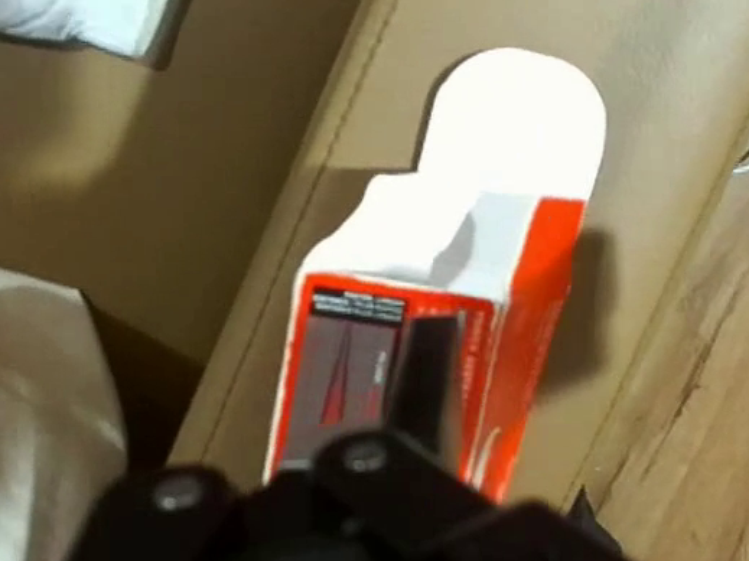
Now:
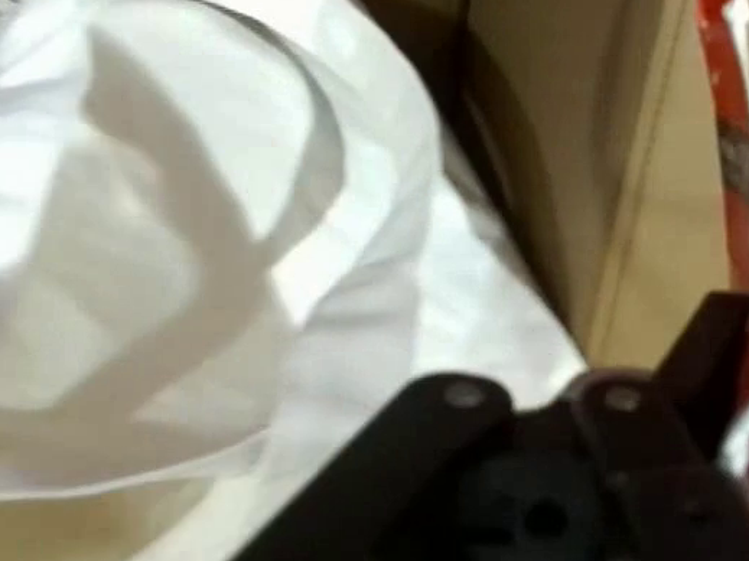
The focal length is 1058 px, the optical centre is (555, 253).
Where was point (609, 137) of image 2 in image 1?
out of view
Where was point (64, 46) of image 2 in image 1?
out of view
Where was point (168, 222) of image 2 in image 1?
out of view
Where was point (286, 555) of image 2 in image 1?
on the gripper
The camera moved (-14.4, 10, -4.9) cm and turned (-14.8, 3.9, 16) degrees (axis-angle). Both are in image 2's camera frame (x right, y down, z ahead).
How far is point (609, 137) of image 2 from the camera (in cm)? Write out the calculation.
Match in image 1: out of view, so can't triangulate
Estimated depth: about 36.9 cm
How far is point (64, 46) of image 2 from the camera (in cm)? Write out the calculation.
Match in image 1: out of view, so can't triangulate
Estimated depth: about 31.5 cm
